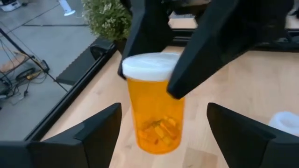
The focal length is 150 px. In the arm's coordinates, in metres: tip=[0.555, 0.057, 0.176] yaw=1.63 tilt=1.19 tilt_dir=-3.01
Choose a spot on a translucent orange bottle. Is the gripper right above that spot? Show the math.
Translucent orange bottle: at (155, 109)
Going straight down, the gripper lands at: (164, 112)
Gap right in the image ≈ -0.005 m
Gap up in the image ≈ -0.010 m
Image right, in the arm's axes = (cos(yaw), sin(yaw)) = (cos(1.63), sin(1.63)) = (-0.059, 0.998)
Image up, in the arm's axes = (-sin(yaw), cos(yaw)) = (-0.998, -0.059)
Move = gap right × image right + gap up × image up = -0.005 × (-0.059, 0.998) + (-0.010) × (-0.998, -0.059) = (0.010, -0.004) m
Target = tip + move = (0.555, 0.057) + (0.010, -0.004) = (0.565, 0.053) m
Length of the move = √(0.010² + (-0.004)²) = 0.011 m
Lined up (within 0.02 m)? 0.011 < 0.02, so yes
